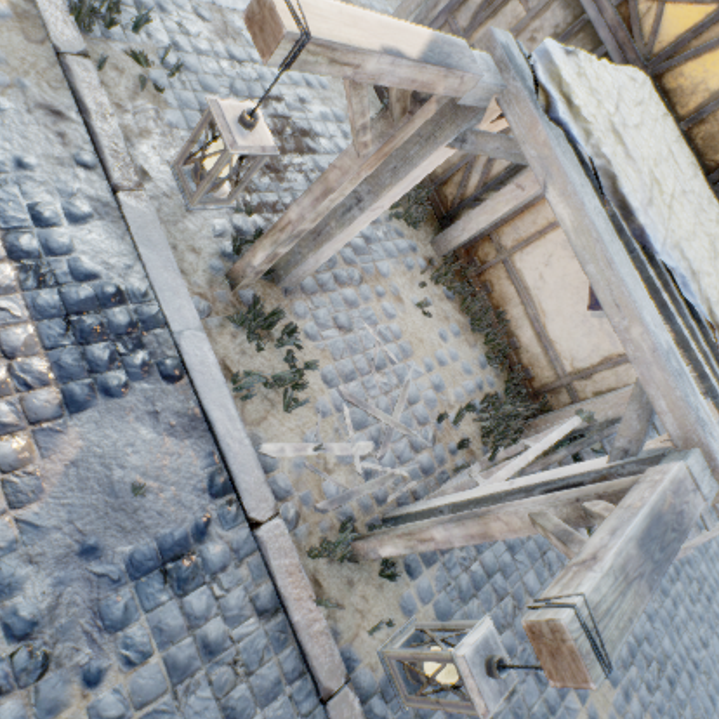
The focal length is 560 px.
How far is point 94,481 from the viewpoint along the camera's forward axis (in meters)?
4.00

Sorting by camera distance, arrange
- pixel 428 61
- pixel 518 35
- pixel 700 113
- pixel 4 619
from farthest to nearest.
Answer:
1. pixel 518 35
2. pixel 700 113
3. pixel 4 619
4. pixel 428 61

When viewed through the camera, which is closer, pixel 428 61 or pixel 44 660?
pixel 428 61

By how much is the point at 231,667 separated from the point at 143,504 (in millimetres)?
1344

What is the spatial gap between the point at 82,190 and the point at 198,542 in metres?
3.07

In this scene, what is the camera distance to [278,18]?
2.20 m

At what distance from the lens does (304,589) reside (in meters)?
4.62

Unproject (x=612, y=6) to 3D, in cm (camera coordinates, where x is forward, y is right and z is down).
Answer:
(563, 265, -371)

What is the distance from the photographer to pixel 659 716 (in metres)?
6.95

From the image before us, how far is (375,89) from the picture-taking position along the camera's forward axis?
26.2 ft

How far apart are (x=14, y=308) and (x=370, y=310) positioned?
3.49m

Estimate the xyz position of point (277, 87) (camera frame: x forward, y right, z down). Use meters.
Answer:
(6.71, -1.01, -3.35)

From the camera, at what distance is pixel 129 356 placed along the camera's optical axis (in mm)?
4451

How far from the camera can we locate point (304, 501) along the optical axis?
497 cm

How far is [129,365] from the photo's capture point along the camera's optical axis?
443 cm

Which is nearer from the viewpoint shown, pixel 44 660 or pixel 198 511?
pixel 44 660

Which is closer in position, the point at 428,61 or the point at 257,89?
the point at 428,61

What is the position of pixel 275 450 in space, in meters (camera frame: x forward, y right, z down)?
(4.93, -0.74, 0.79)

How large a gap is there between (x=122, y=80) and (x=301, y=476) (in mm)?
4169

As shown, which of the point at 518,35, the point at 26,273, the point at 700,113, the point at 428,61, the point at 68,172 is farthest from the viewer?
the point at 518,35

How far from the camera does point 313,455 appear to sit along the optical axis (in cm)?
519

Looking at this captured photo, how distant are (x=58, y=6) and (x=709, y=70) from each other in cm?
624

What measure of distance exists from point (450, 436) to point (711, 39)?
4.77 m
